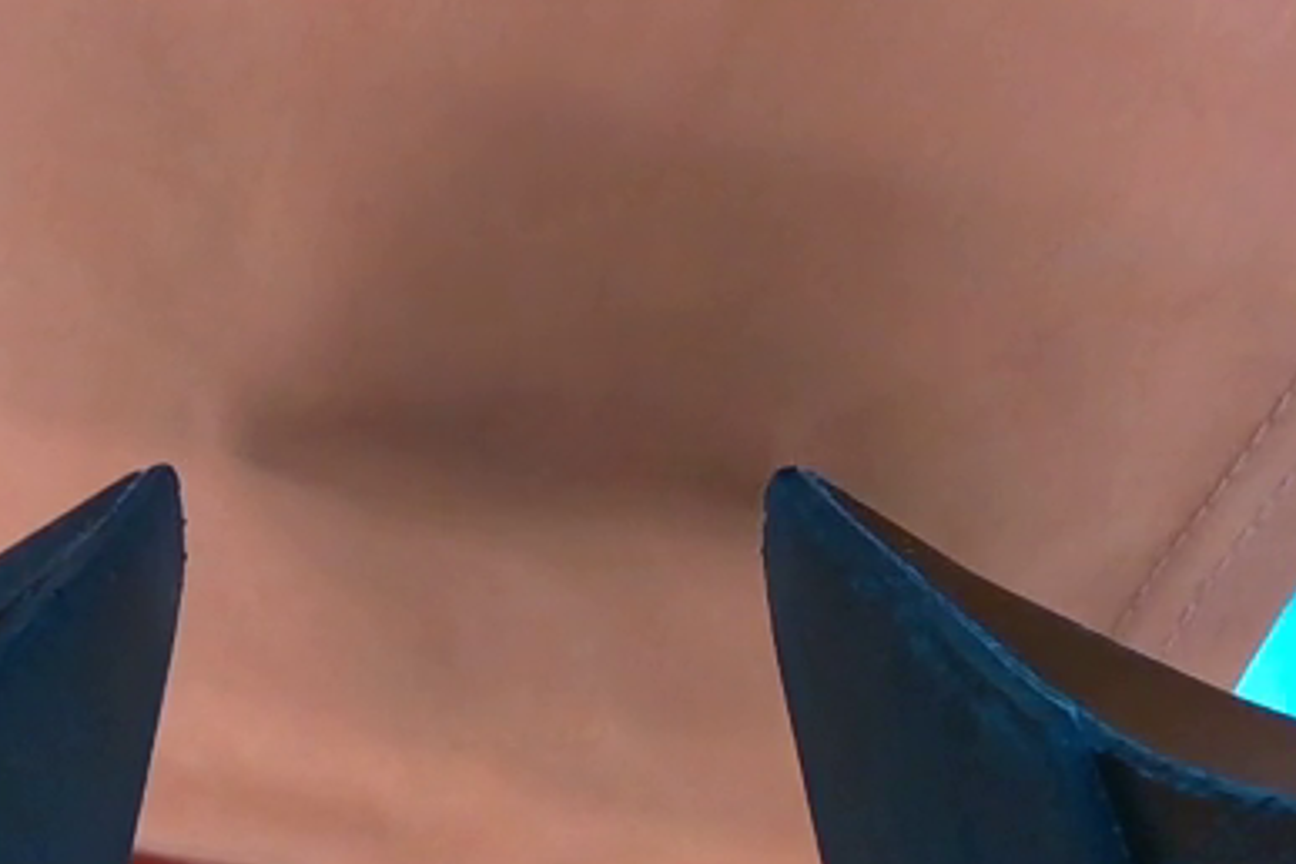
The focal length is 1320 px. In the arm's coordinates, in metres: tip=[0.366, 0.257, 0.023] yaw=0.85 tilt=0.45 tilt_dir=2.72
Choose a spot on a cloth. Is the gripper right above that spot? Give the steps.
Cloth: pixel (480, 41)
Where the gripper would land: (484, 452)
Error right in the image ~ 0.000 m
Error up in the image ~ 0.050 m
Image right, in the arm's axes = (cos(yaw), sin(yaw)) = (cos(0.85), sin(0.85)) = (0.660, 0.751)
Image up, in the arm's axes = (-sin(yaw), cos(yaw)) = (-0.751, 0.660)
Move = error right * image right + error up * image up = 0.000 * (0.660, 0.751) + 0.050 * (-0.751, 0.660) = (-0.038, 0.033) m
New position = tip + move = (0.366, 0.257) + (-0.038, 0.033) = (0.328, 0.290) m
Length of the move = sqrt((-0.038)**2 + 0.033**2) = 0.050 m
Lined up (within 0.02 m)? 0.050 >= 0.02, so no
